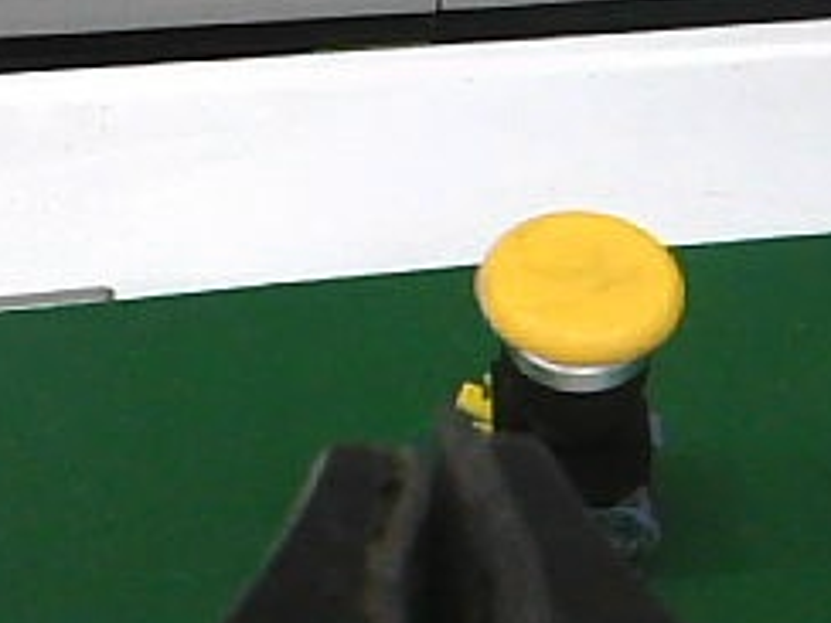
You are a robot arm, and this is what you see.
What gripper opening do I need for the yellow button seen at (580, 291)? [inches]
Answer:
1.4 in
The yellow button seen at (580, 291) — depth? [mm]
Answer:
298 mm
